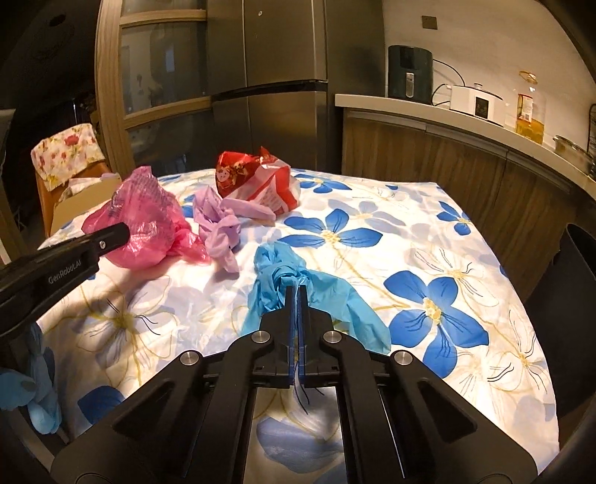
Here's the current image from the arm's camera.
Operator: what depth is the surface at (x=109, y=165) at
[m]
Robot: 0.790
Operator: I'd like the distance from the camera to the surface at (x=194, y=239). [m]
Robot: 0.189
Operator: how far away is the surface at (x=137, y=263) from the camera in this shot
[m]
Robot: 0.160
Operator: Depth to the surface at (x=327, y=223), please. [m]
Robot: 0.246
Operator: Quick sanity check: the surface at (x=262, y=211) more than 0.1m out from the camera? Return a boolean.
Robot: true
